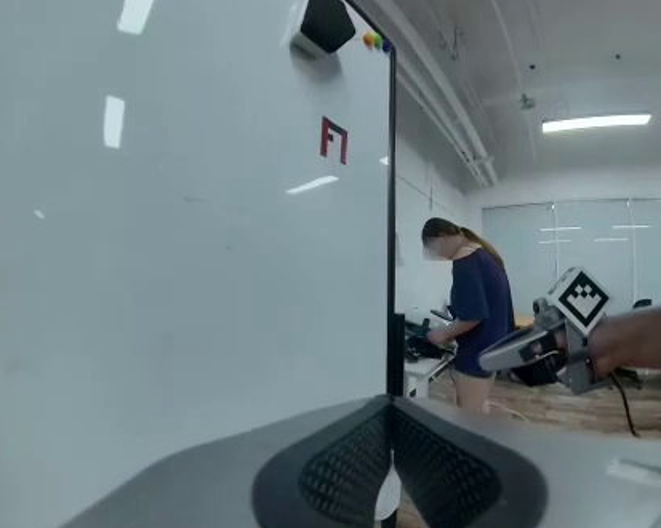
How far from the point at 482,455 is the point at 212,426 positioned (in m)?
0.226

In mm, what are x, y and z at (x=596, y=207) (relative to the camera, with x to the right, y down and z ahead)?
(3506, -865, 2031)

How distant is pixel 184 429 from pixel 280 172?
26.0 cm

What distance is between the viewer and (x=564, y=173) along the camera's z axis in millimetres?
2352

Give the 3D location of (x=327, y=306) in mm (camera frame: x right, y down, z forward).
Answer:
(-5, 52, 297)

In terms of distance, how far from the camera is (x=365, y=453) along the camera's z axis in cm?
7.7

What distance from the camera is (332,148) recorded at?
307 millimetres

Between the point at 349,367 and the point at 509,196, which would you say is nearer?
the point at 349,367

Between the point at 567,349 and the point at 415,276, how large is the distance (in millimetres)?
2104

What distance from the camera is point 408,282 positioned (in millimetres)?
2147

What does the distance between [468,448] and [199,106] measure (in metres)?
0.289

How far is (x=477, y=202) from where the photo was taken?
3.222m

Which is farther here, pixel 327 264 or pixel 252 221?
pixel 327 264

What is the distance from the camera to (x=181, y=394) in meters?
0.176

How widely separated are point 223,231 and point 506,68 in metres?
3.344

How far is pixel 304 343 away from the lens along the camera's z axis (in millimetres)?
270

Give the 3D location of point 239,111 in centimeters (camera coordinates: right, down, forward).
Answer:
(-9.4, -14.9, 21.9)

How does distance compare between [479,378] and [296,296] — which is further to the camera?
[479,378]

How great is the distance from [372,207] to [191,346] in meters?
0.296

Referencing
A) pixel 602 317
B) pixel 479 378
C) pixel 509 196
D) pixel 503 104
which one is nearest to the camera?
pixel 602 317

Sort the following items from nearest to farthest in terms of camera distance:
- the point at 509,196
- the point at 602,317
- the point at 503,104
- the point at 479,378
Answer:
1. the point at 602,317
2. the point at 479,378
3. the point at 503,104
4. the point at 509,196

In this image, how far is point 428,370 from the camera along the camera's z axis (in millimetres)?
1081

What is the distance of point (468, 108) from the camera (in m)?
2.304
